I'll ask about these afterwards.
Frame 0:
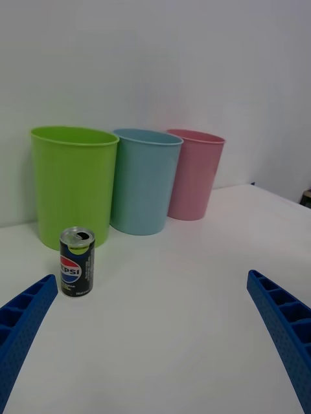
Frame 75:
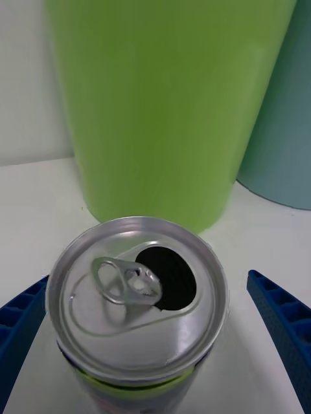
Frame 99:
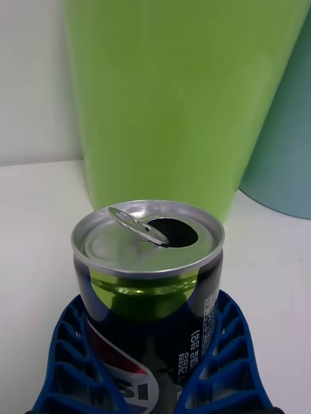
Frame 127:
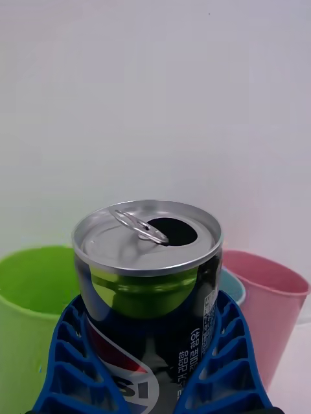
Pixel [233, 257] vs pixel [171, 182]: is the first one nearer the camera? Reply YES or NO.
NO

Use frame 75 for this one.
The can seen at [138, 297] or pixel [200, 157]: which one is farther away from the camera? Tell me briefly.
Farther: pixel [200, 157]

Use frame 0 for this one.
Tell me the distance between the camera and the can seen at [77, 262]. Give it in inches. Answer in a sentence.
The camera is 14.9 inches from the can seen at [77, 262].

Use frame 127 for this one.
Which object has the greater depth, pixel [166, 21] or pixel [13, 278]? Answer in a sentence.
I'd go with pixel [166, 21].

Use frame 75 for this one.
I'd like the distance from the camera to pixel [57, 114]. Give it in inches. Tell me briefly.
10.8 inches, roughly.

